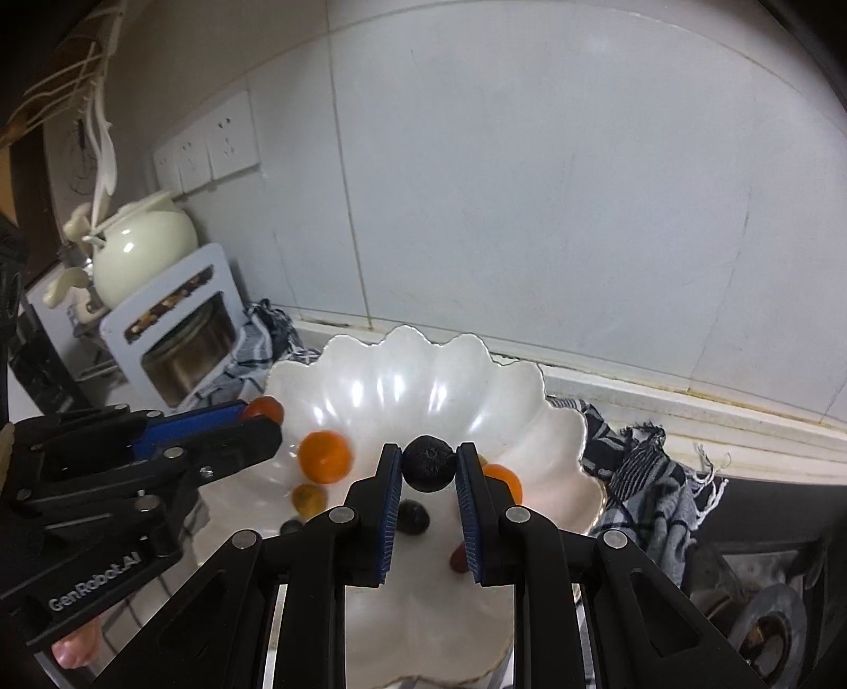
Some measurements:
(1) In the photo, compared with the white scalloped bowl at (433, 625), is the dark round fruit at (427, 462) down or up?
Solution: up
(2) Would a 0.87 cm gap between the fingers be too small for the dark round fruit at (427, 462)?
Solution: yep
